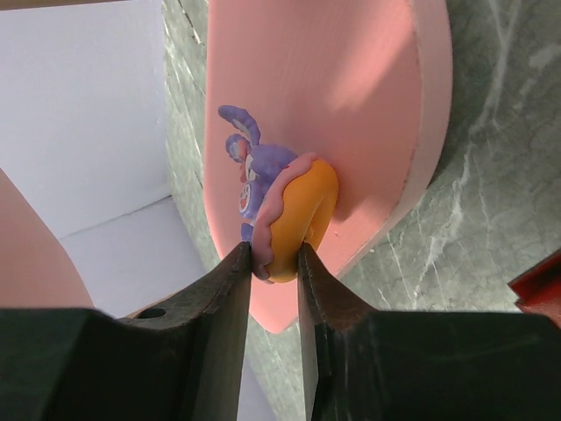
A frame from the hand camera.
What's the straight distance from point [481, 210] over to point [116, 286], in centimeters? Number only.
74.1

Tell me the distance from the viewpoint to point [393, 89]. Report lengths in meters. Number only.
0.120

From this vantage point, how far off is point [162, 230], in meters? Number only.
0.786

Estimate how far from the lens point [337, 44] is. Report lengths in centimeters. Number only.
13.4

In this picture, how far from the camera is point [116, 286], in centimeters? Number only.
71.5

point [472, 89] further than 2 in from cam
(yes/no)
Yes.

